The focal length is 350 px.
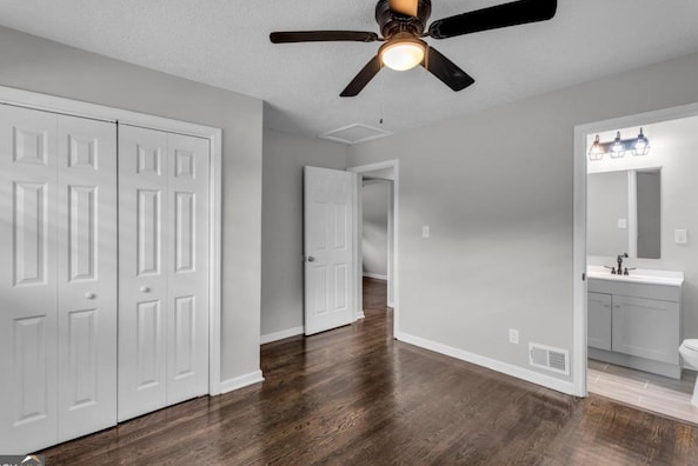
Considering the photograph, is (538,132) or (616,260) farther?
(616,260)

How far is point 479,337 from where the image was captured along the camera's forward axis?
3338 mm

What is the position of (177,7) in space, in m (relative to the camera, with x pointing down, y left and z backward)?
(-1.15, 0.88, -1.74)

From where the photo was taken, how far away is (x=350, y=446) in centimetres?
213

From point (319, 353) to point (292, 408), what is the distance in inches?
41.9

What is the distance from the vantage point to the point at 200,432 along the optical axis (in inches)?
89.2

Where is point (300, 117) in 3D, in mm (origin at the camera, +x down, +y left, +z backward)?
(-1165, 482, -3450)

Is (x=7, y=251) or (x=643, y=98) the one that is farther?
(x=643, y=98)

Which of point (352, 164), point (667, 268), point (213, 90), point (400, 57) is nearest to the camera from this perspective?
point (400, 57)

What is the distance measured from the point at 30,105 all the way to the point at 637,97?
3.91 meters

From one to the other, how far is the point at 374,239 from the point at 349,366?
5.65 m

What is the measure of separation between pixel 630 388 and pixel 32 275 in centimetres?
437

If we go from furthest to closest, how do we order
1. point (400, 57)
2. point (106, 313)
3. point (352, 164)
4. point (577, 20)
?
point (352, 164) > point (106, 313) > point (577, 20) > point (400, 57)

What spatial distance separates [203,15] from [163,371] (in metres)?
2.34

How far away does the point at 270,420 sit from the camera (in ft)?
7.88

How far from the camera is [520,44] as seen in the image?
2098 millimetres

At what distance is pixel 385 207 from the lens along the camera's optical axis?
8.52 meters

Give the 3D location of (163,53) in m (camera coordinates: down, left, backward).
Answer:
(-1.16, 1.20, -2.20)

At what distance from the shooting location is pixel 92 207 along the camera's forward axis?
7.24 feet

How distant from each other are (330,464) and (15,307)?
6.57 feet

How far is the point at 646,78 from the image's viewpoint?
240 cm

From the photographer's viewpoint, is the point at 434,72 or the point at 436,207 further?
the point at 436,207

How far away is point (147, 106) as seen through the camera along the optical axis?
2.41 metres
